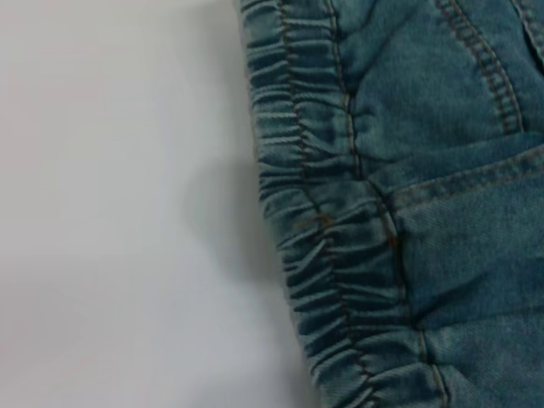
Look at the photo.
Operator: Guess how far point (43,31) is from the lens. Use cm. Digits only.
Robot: 27.9
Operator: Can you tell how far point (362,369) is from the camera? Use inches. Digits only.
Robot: 8.4
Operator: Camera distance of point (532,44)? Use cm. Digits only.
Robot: 27.5
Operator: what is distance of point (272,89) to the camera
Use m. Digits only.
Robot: 0.253
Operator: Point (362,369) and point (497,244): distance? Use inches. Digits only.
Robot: 2.9
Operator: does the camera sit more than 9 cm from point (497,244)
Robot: Yes
